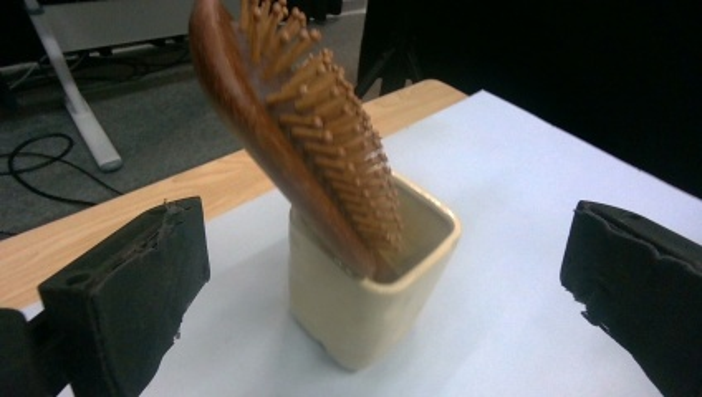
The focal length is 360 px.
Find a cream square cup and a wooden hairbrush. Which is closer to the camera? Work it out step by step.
Cream square cup: pixel (355, 311), depth ≈ 19.4 cm
Wooden hairbrush: pixel (278, 90), depth ≈ 10.6 cm
Depths: 10.6 < 19.4
Closer: wooden hairbrush
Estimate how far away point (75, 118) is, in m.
1.305
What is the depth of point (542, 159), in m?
0.467
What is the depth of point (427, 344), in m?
0.271
